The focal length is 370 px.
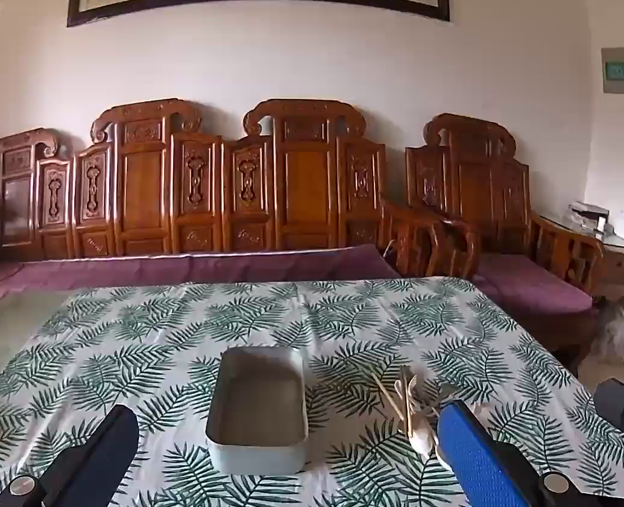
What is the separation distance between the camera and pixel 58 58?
4.265 feet

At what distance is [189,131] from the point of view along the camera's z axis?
1.476m

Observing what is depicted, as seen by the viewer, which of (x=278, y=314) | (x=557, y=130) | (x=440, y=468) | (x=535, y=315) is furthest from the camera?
(x=557, y=130)

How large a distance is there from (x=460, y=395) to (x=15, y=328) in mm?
939

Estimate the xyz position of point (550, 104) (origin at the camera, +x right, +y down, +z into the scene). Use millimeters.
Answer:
(1337, -878, 1652)

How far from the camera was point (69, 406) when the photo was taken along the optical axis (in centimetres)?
44.6

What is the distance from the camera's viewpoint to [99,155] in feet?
4.708

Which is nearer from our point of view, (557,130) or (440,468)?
(440,468)

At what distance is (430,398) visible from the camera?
528 millimetres

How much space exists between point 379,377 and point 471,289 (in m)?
0.507

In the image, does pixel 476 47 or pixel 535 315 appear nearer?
pixel 535 315

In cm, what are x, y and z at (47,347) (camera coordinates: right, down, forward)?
(-53.1, 17.3, 59.0)

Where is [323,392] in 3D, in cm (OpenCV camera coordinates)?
(1.9, 21.1, 53.9)

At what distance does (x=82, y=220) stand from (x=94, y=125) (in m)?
0.442

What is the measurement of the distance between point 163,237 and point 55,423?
116.7 cm

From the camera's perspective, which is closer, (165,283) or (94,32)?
(165,283)

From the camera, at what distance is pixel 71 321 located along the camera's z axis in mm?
700

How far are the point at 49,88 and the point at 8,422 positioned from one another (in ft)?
5.378

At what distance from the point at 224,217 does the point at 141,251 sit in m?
0.395

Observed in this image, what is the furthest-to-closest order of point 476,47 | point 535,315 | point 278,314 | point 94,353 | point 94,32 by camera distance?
point 476,47, point 94,32, point 535,315, point 278,314, point 94,353

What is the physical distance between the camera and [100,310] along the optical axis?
75.1cm

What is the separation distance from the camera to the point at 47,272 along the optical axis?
1.267 m

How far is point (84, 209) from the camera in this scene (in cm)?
144.2
